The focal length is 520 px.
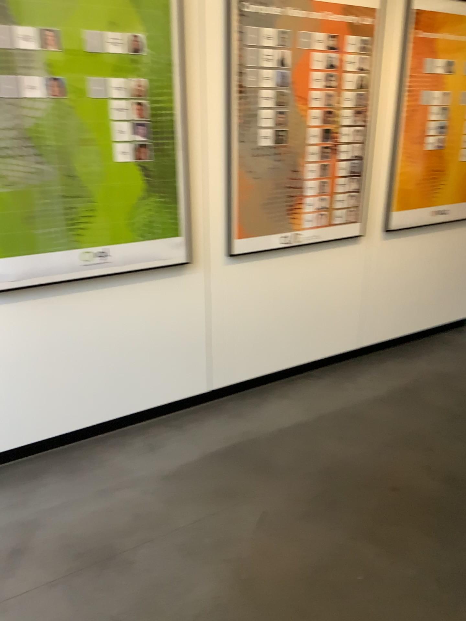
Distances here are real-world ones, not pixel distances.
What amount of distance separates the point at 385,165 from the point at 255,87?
0.98m

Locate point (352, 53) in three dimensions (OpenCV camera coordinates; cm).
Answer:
(62, -129, 265)

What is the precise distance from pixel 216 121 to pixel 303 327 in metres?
1.31

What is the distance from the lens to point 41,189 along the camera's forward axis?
211 cm

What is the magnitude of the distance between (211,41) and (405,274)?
191cm

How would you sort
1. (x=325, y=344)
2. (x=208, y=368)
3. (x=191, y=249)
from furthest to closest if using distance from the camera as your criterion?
(x=325, y=344) → (x=208, y=368) → (x=191, y=249)

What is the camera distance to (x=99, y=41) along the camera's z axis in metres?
2.04

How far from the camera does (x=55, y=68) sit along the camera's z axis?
2002 millimetres

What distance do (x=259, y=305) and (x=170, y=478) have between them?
1.05 meters

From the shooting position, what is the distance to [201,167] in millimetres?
2457

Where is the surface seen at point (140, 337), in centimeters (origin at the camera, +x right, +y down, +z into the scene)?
(-46, 17, 258)

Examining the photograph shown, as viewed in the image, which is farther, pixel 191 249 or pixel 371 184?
pixel 371 184

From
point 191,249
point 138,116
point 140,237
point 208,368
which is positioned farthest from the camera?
point 208,368

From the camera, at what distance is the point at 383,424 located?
272 cm

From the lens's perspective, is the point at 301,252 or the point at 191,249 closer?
the point at 191,249

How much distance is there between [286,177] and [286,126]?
25cm

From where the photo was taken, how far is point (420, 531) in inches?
79.6

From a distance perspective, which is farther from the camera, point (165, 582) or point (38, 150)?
point (38, 150)

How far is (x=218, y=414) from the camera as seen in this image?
2.82 meters

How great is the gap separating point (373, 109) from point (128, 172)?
145 centimetres

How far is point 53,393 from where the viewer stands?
2438 millimetres

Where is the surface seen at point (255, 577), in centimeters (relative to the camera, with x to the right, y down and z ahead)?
(8, 96, 182)

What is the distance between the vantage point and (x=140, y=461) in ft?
8.01
